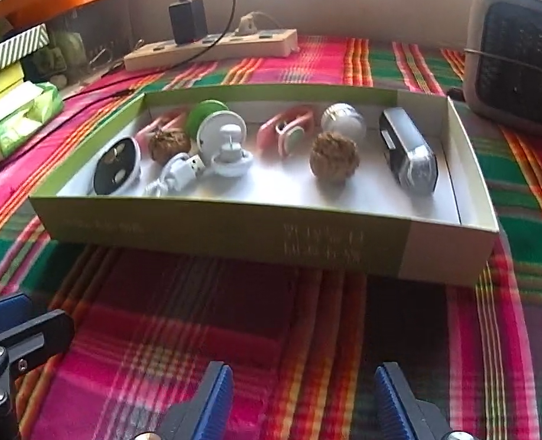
Operator: Of the two, pixel (222, 107) and pixel (80, 223), which is closest to the camera?
Robot: pixel (80, 223)
Operator: depth of pixel (87, 224)
Robot: 178 mm
Operator: Say the depth of pixel (181, 190).
Robot: 221 mm
Operator: Please identify which of pixel (471, 308) and pixel (467, 377) is nearest the camera.
Robot: pixel (467, 377)
Operator: Guess how far pixel (314, 216) is from the lens.
Robot: 141 mm
Operator: If I drew a straight line from pixel (80, 223) to pixel (181, 190), how long would it be?
Robot: 66 mm
